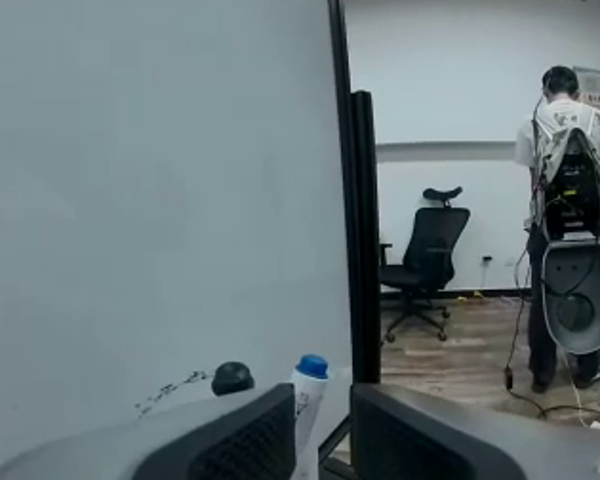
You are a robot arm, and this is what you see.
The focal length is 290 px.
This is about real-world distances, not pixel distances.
As the crow flies, point (461, 258) to point (452, 37) is 200.0 centimeters.
As the crow flies, point (94, 128) to point (235, 229) is 8.4 centimeters.
As the crow flies, point (235, 172) to point (300, 14) is 14.0 centimeters.
Seen from the camera, point (513, 20) lies at a depth of 182.9 centimeters.
For point (235, 172) versus point (300, 14), the deeper object is point (300, 14).
